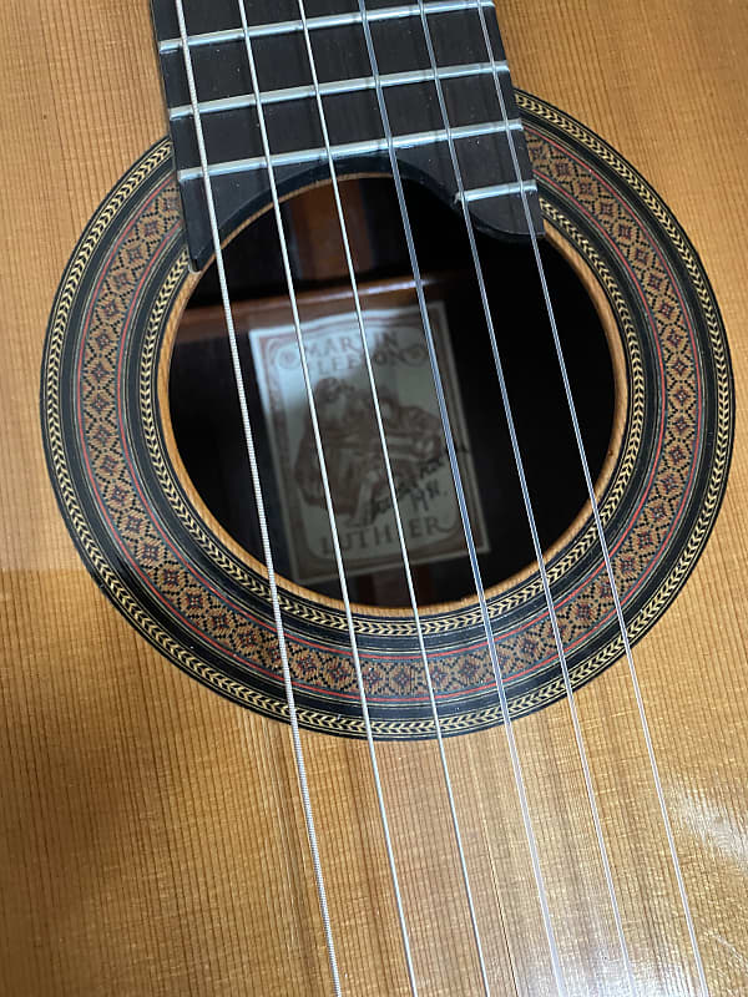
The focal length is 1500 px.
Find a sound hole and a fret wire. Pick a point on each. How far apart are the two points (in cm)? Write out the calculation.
Sound hole: at (394, 391), depth ≈ 31.7 cm
Fret wire: at (348, 148), depth ≈ 23.8 cm
Difference in the image plane ≈ 3.4 cm
Depth difference = 31.7 − 23.8 = 7.9 cm
Total distance = √(difference in the image plane² + depth difference²) = √(3.4² + 7.9²) = 8.6 cm
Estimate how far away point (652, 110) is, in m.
0.253
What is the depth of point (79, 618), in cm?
22.1
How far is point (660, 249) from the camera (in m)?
0.248
